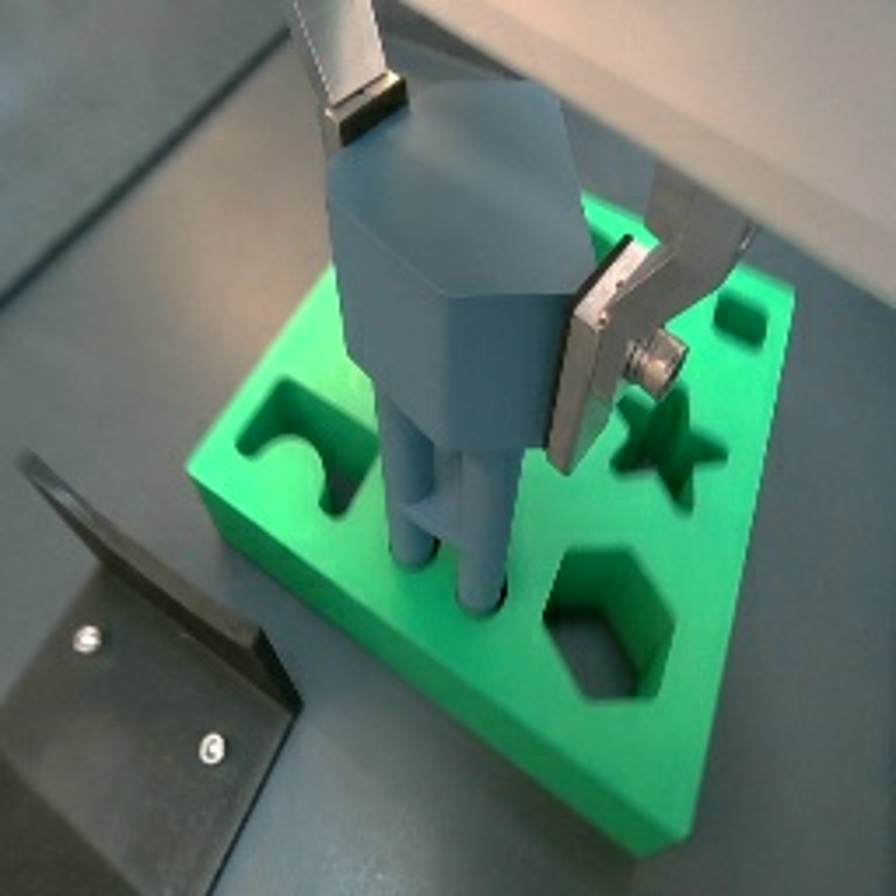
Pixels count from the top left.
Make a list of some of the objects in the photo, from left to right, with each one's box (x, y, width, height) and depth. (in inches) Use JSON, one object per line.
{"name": "black metal bracket", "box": [0, 455, 301, 437], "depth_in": 9.3}
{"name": "green shape sorting block", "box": [189, 270, 605, 584], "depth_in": 9.1}

